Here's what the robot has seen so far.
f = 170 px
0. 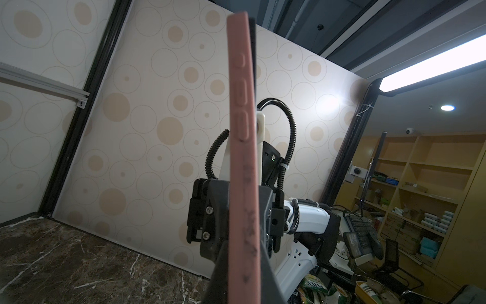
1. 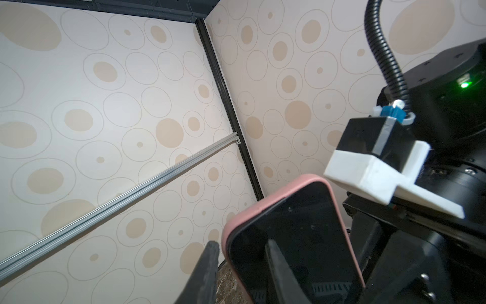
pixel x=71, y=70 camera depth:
0.472 metres
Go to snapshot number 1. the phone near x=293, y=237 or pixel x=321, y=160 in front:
The phone near x=293, y=237
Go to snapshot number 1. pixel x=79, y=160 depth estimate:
0.466 metres
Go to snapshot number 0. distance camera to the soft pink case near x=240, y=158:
0.065 metres
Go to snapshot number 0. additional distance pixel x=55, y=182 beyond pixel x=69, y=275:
0.181 metres
